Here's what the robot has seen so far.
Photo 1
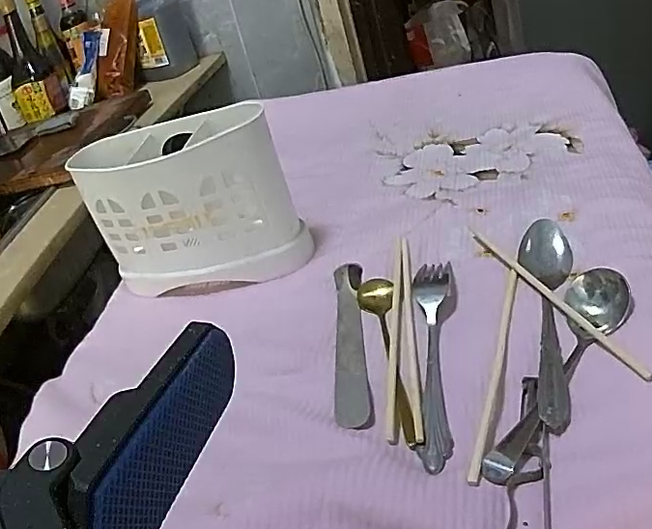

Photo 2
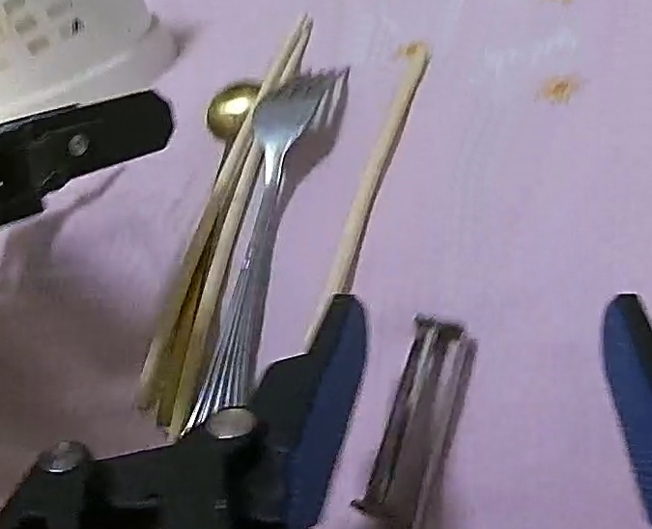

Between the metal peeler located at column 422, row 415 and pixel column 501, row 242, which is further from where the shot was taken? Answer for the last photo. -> pixel column 501, row 242
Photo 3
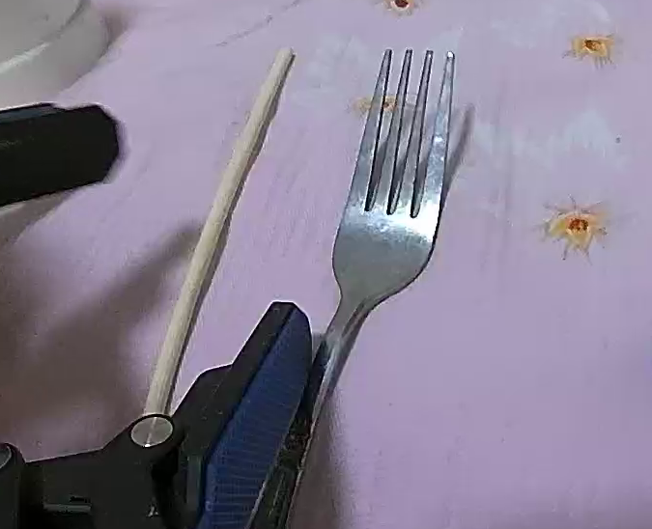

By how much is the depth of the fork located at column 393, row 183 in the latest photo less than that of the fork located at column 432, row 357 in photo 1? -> 20.2 centimeters
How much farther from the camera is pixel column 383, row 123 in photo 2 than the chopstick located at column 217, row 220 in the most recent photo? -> 3.8 centimeters
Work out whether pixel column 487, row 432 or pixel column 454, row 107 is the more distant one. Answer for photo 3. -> pixel column 454, row 107
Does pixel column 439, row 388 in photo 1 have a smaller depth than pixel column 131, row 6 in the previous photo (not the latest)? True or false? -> false
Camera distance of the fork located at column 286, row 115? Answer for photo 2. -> 20.4 centimeters
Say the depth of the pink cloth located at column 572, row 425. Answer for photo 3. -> 10.9 centimeters
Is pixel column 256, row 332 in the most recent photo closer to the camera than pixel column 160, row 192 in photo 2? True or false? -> true
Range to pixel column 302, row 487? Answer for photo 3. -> 11.9 centimeters
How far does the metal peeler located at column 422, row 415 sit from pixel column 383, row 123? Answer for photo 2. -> 11.0 centimeters
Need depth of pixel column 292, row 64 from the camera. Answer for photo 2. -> 24.8 centimeters
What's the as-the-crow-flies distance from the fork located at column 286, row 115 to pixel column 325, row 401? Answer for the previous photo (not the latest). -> 13.3 centimeters
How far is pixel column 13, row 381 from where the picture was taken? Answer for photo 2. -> 18.9 centimeters
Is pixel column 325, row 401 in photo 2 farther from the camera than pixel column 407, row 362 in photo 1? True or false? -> false
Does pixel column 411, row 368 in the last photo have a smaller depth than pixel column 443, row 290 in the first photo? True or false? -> true
